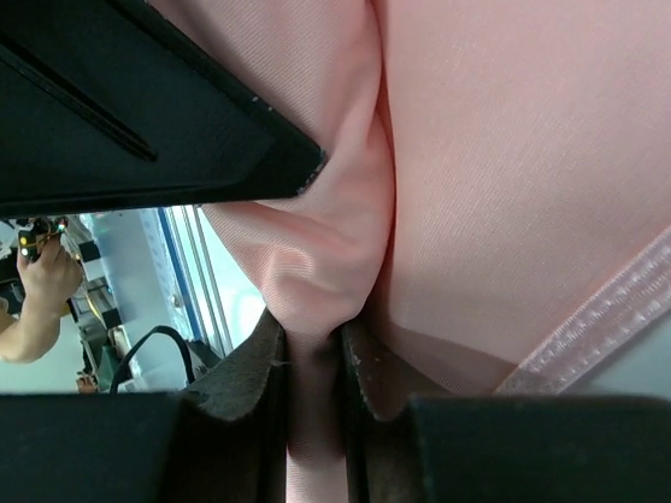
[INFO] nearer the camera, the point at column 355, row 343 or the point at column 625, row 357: The point at column 625, row 357
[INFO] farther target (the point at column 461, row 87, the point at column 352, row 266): The point at column 352, row 266
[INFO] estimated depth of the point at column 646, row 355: 0.077 m
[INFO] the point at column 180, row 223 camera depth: 0.286 m
